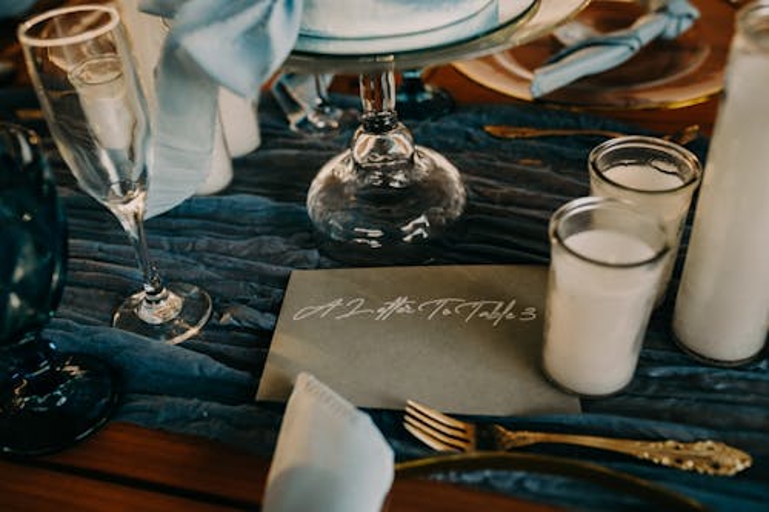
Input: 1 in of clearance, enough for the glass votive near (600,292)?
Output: no
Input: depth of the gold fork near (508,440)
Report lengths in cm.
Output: about 58.2 cm
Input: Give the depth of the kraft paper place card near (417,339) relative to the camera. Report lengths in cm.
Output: about 65.4 cm
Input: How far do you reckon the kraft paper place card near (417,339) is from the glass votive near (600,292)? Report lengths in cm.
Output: about 13.0 cm
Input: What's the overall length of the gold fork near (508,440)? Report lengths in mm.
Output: about 182 mm
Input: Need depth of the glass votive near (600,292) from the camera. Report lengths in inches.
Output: about 22.3 in
